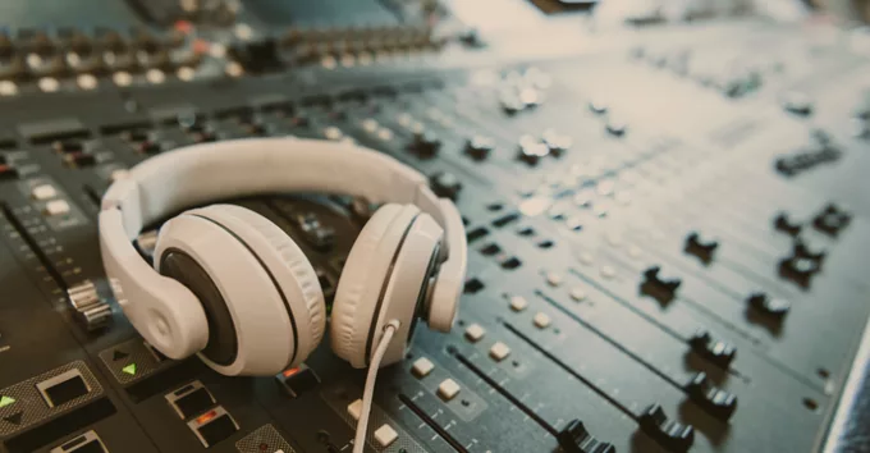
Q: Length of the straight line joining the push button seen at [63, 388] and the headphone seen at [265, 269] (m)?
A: As the crow flies, the push button seen at [63, 388] to the headphone seen at [265, 269] is 0.094 m.
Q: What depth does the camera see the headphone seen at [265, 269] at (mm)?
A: The camera sees the headphone seen at [265, 269] at a depth of 303 mm.
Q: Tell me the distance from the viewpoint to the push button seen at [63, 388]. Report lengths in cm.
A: The distance from the camera to the push button seen at [63, 388] is 31.0 cm.
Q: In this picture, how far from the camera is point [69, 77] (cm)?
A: From where the picture was taken, point [69, 77] is about 52.3 cm away.
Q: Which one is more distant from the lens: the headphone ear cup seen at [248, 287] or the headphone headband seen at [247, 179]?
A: In this photo, of the headphone ear cup seen at [248, 287] and the headphone headband seen at [247, 179], the more distant one is the headphone headband.
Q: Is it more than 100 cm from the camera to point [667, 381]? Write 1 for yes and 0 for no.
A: 0
